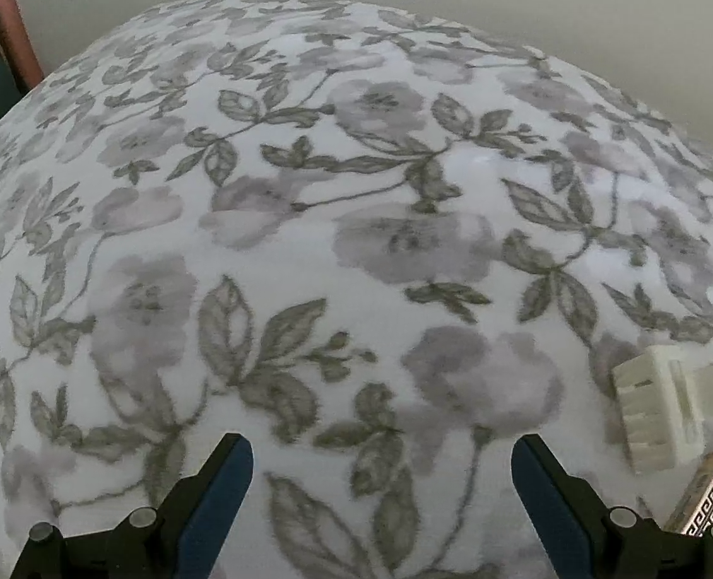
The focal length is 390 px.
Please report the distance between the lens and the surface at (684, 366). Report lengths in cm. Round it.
12cm.
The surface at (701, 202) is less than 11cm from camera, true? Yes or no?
No.
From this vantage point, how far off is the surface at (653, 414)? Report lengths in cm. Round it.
11cm.
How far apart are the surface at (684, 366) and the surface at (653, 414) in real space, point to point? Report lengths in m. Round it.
0.04m.
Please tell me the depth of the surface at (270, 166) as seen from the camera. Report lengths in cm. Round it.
21cm.
